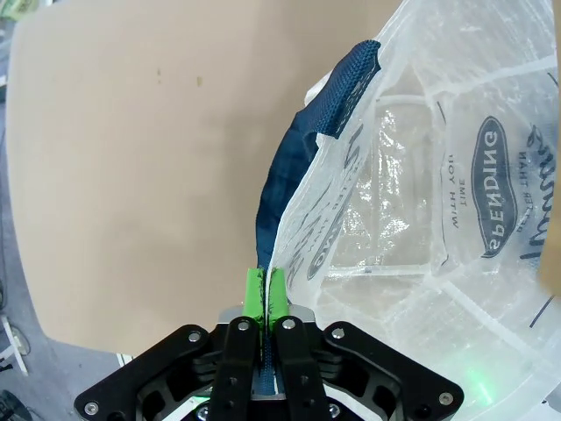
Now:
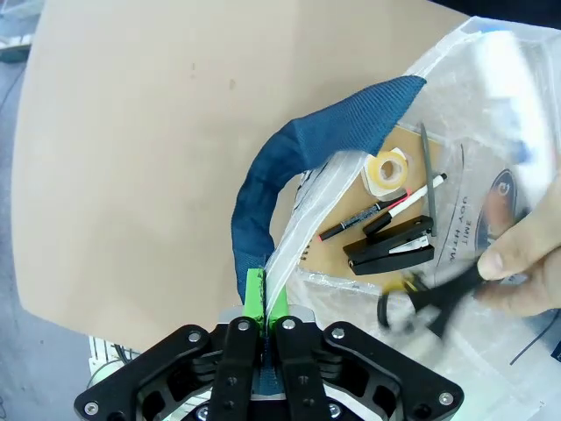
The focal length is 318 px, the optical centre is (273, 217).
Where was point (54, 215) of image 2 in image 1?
[57, 242]
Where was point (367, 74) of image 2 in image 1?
[335, 42]
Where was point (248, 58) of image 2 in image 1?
[211, 52]
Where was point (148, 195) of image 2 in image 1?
[140, 205]
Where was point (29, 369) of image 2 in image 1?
[72, 394]
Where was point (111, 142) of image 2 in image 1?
[96, 161]
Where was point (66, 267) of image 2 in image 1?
[77, 290]
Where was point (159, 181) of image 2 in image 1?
[148, 191]
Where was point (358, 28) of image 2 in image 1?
out of view
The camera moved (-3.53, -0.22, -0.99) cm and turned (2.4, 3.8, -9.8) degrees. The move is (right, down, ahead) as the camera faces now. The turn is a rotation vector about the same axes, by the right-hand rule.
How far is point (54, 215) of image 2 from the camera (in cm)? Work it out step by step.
Same point in image 1: (57, 242)
Lens distortion: too large to triangulate
Estimated depth: about 40.2 cm
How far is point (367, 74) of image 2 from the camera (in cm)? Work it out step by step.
Same point in image 1: (335, 42)
Lens distortion: too large to triangulate
Estimated depth: about 38.1 cm
